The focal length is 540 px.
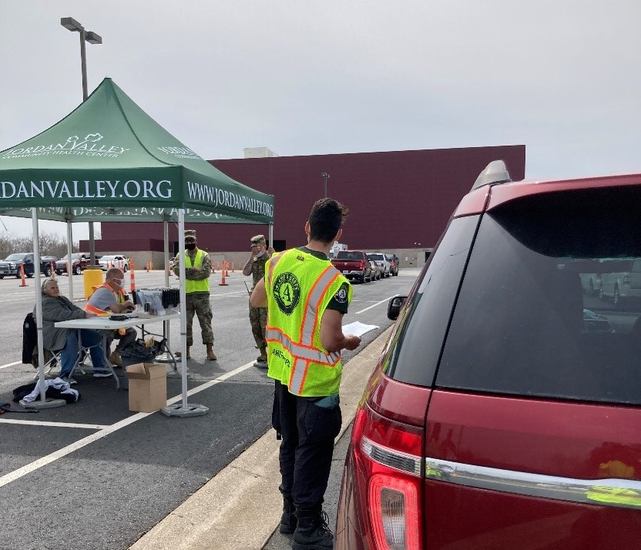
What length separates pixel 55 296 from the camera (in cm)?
676

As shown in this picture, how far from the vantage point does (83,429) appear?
5.08 meters

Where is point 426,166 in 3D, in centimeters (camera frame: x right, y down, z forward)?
(1035, -1065, 5275)

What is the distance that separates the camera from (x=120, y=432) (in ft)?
16.4

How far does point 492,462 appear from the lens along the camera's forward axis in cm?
118

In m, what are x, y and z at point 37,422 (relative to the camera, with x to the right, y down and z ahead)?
(-2.78, 1.45, 5.30)

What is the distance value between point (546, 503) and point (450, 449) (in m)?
0.22

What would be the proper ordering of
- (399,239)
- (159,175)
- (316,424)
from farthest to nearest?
(399,239) > (159,175) > (316,424)

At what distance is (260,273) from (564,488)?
7.05 metres

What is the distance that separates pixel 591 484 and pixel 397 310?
2929mm

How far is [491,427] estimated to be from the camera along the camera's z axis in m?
1.20

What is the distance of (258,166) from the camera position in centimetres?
5619

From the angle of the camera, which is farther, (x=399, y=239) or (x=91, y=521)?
(x=399, y=239)

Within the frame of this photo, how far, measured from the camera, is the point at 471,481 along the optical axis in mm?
1191

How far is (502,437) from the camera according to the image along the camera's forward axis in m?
1.19

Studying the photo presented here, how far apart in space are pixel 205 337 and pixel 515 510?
752 cm

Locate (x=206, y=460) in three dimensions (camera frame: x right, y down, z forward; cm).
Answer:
(-92, 149, 435)

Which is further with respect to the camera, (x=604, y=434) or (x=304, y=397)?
(x=304, y=397)

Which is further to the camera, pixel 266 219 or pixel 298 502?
pixel 266 219

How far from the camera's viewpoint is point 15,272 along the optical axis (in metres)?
35.7

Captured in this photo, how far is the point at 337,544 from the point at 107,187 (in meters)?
4.75

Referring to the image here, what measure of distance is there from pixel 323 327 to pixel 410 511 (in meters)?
1.58

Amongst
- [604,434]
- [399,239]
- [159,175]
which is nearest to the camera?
[604,434]
